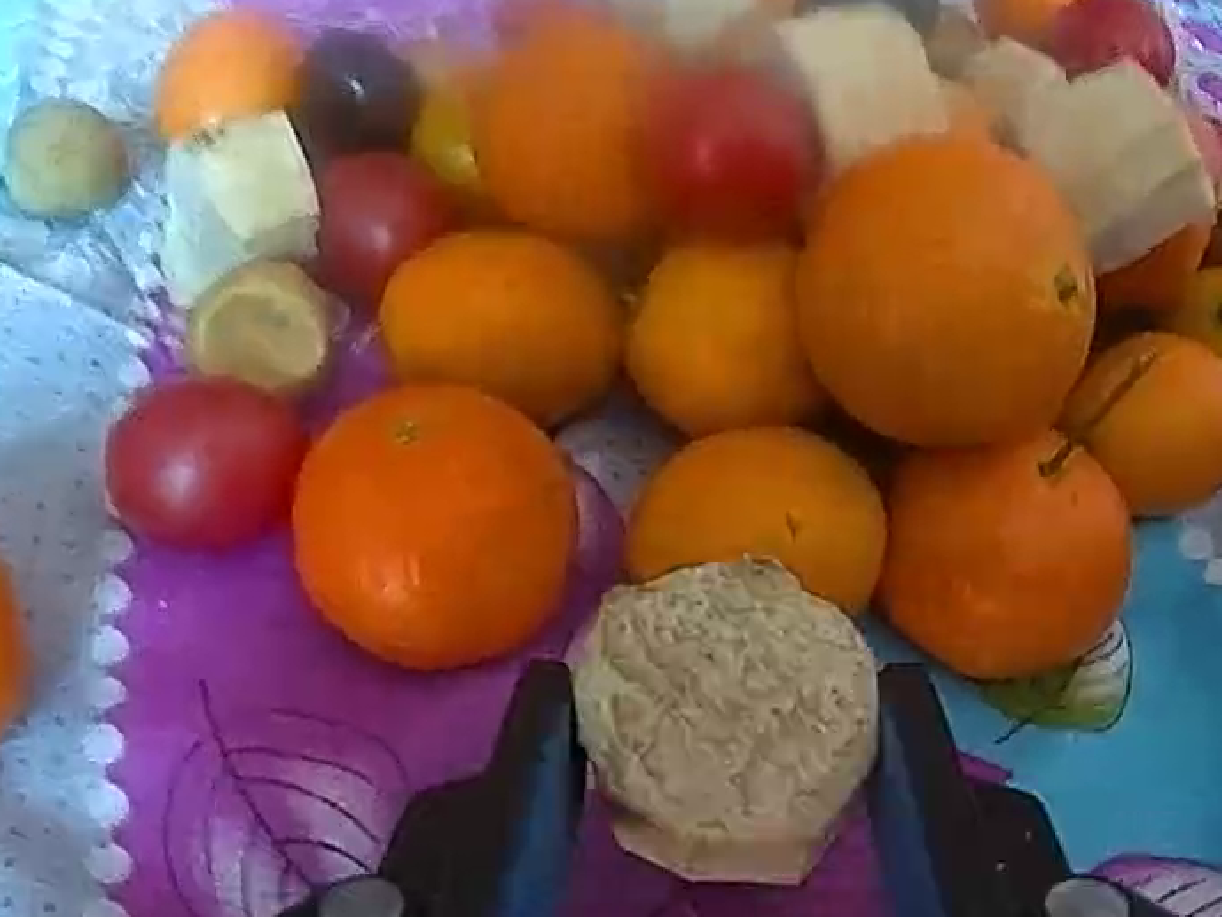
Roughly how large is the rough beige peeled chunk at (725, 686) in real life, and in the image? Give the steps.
Physical size ≈ 3.4 cm
Edge pixels: (725, 563), (725, 882)
Size in the image = 882 - 563 = 319 px
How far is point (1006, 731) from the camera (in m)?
0.157
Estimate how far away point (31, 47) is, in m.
0.216
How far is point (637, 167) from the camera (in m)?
0.166
